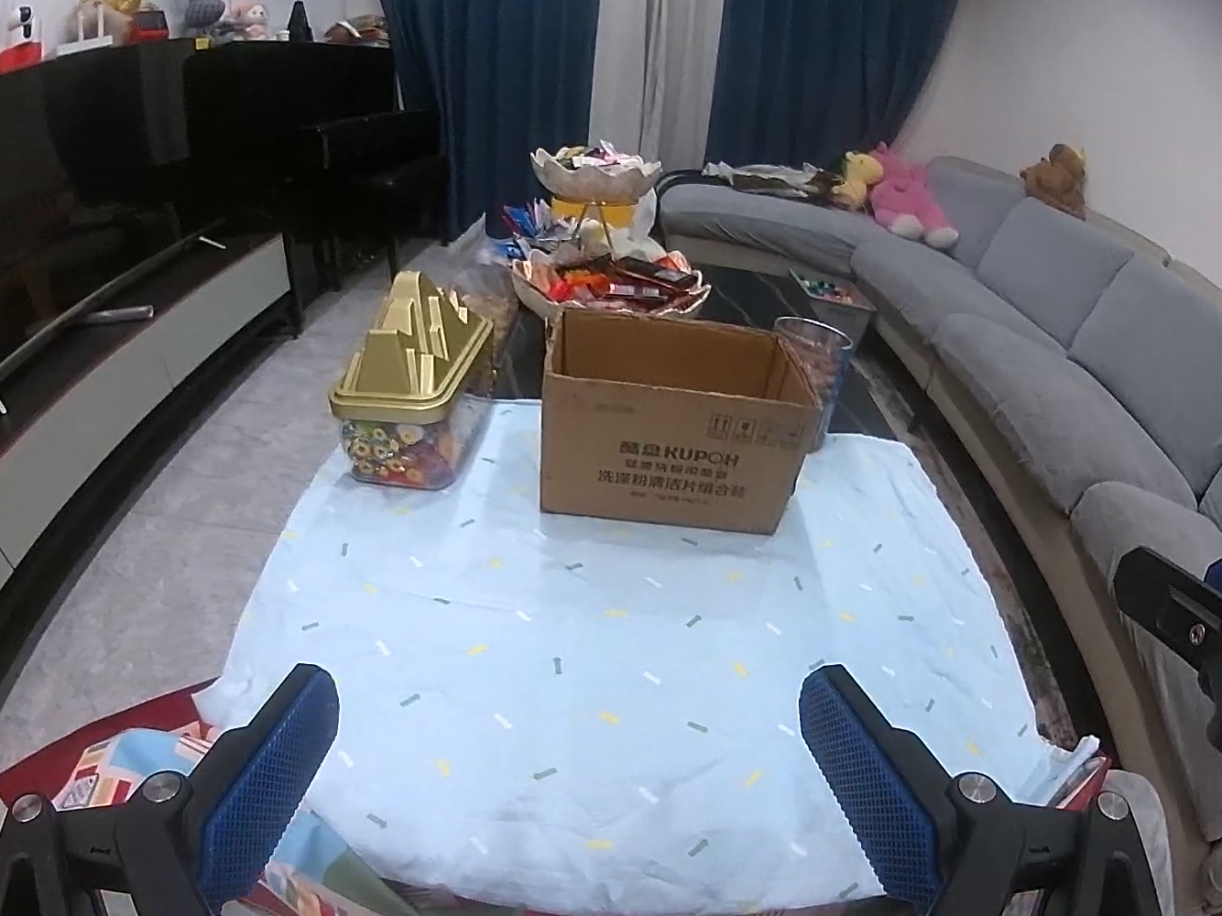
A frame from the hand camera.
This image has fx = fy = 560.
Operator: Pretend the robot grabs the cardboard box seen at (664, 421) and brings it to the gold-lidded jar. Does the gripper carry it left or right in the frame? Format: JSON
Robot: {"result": "left"}
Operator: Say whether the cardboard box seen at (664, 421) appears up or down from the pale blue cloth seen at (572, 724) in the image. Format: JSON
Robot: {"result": "up"}
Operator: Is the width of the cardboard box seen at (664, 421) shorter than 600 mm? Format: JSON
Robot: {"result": true}
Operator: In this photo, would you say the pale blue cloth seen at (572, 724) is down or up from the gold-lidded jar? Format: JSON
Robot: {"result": "down"}
